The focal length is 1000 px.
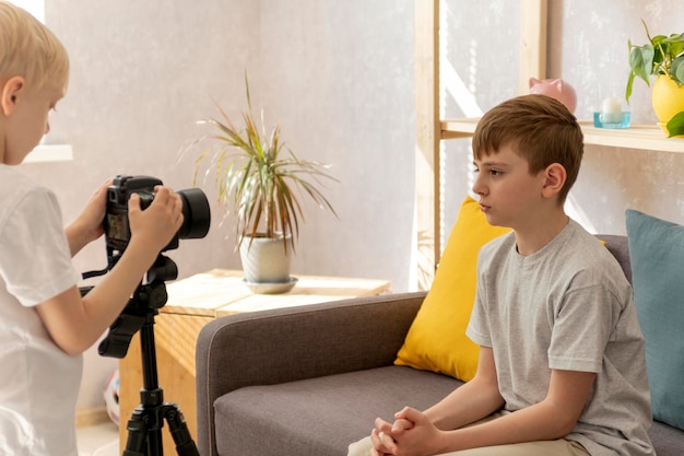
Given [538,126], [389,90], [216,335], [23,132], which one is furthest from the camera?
[389,90]

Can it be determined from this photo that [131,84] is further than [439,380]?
Yes

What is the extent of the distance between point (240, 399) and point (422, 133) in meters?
1.03

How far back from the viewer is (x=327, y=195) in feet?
12.1

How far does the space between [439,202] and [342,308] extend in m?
0.65

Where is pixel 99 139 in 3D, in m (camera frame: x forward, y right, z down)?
(3.50, -0.85, -0.31)

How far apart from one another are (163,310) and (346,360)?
0.69m

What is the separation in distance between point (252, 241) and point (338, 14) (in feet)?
3.38

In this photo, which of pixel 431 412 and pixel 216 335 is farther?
pixel 216 335

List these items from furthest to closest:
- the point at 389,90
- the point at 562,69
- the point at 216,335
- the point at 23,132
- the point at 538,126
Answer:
the point at 389,90 → the point at 562,69 → the point at 216,335 → the point at 538,126 → the point at 23,132

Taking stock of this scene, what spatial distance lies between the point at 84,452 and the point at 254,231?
0.94m

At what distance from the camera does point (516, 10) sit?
115 inches

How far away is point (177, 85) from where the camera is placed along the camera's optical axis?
367cm

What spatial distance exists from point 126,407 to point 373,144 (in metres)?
1.25

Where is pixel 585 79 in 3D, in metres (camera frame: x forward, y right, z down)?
(2.67, 0.65, -0.40)

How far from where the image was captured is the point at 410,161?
339cm

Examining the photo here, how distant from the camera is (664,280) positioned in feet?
6.57

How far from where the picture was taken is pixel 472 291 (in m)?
2.35

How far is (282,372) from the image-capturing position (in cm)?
235

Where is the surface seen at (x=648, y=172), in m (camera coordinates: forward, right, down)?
(2.49, 0.77, -0.14)

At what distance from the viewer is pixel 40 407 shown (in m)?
1.44

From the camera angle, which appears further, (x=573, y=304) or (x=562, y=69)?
(x=562, y=69)

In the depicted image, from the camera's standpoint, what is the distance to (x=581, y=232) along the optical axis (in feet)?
5.52
